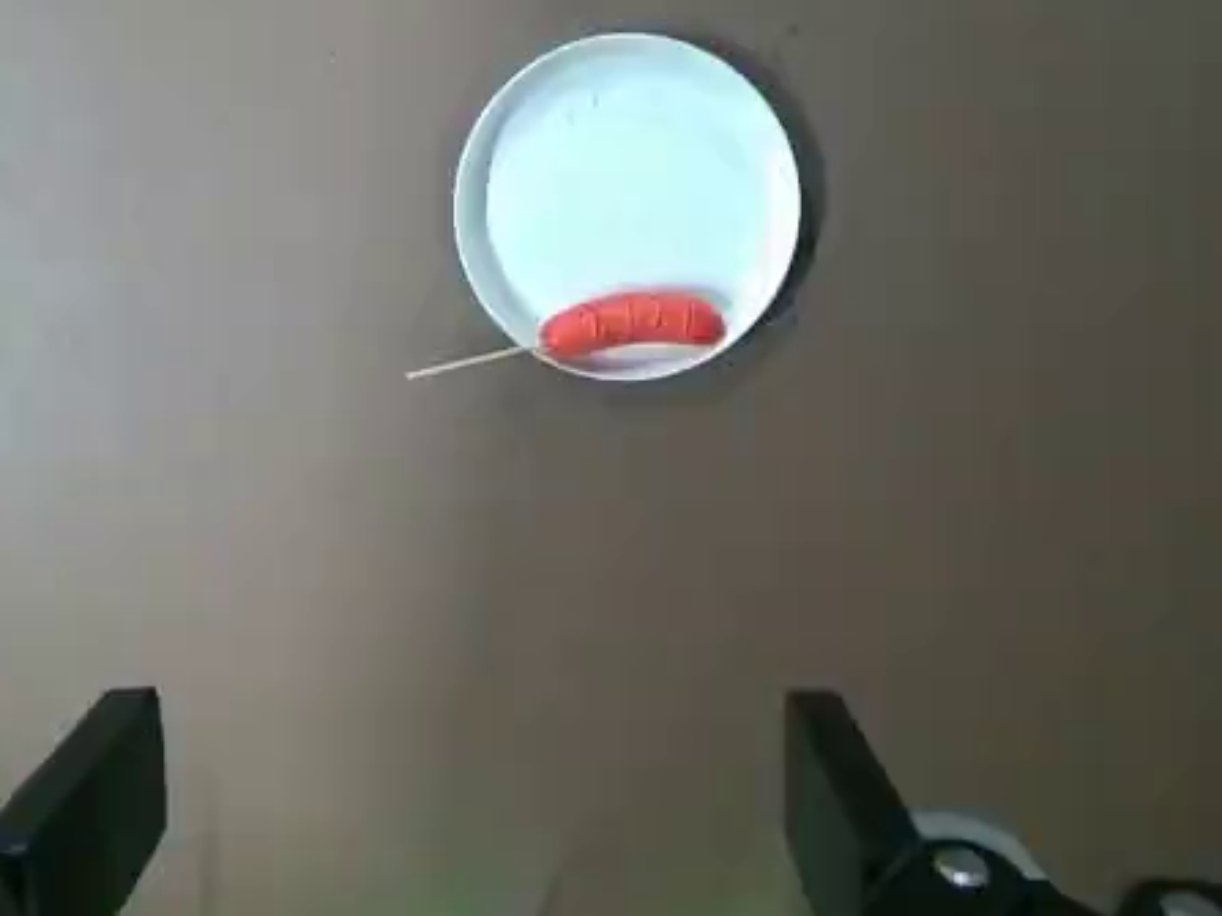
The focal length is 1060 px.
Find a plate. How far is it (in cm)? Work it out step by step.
Location: (630, 162)
Edge pixels: (455, 206), (799, 206)
Apparent span = 799 - 455 = 344 px
Physical span ≈ 18.3 cm
Distance = focal length × physical span / apparent span = 1060 × 18.3 / 344 = 56.4 cm
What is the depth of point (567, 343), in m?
0.56
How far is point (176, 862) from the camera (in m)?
0.66
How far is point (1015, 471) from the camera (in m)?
0.60
